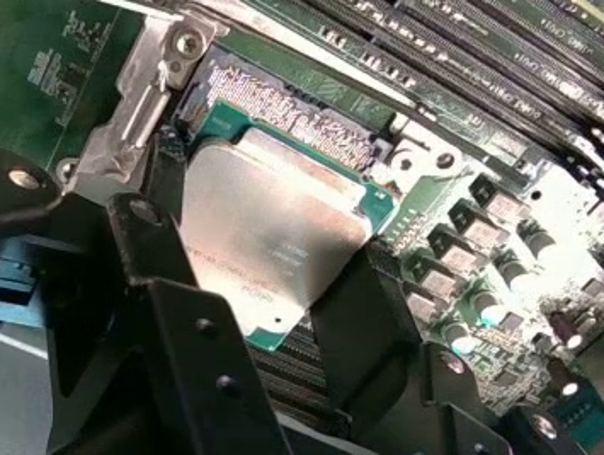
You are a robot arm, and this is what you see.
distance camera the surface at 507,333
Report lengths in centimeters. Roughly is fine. about 24cm
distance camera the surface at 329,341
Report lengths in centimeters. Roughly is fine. about 15cm
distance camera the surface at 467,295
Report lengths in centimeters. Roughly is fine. about 23cm
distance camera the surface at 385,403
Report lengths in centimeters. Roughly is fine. about 12cm
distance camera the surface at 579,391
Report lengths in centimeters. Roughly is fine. about 26cm
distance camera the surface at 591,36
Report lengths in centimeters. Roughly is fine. about 19cm
